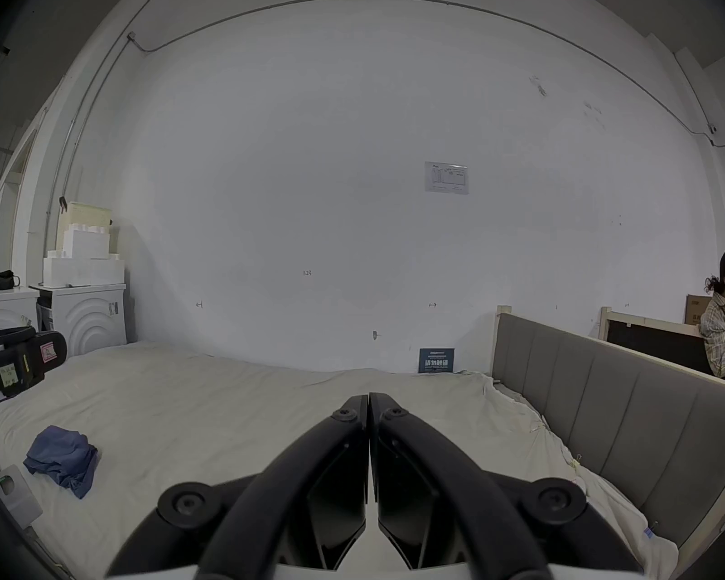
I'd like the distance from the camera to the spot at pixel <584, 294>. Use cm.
114.1 cm
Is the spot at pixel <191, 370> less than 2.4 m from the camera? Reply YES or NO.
YES
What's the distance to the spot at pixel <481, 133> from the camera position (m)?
1.132 m
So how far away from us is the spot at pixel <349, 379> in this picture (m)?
1.064 m
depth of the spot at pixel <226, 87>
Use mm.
1196 mm
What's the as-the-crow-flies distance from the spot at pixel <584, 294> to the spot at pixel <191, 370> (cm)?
210.3 cm
